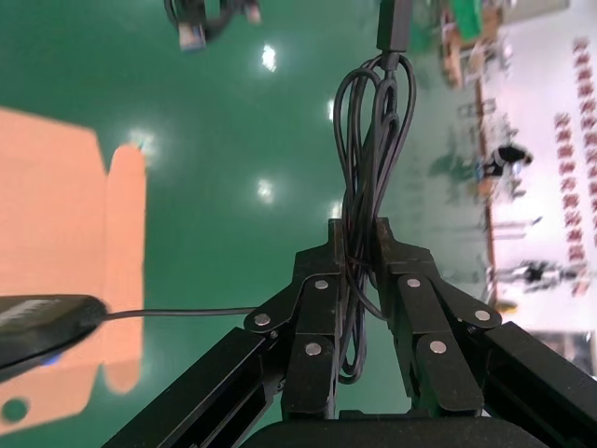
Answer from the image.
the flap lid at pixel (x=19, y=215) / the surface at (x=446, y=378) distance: 49.6 centimeters.
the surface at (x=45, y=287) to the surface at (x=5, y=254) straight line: 5.2 centimeters.
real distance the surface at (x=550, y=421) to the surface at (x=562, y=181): 566.4 centimeters.
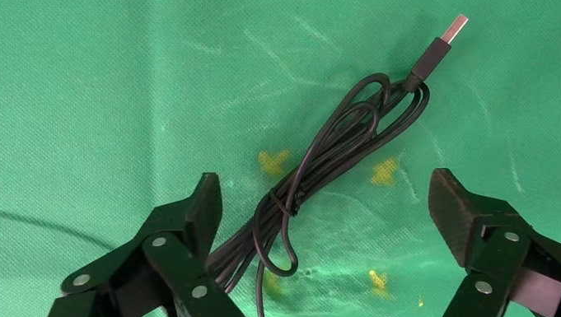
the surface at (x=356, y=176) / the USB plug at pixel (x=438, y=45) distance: 7.0 centimeters.
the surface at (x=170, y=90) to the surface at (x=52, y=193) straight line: 7.3 centimeters.
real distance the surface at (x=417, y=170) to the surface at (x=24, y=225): 19.0 centimeters.
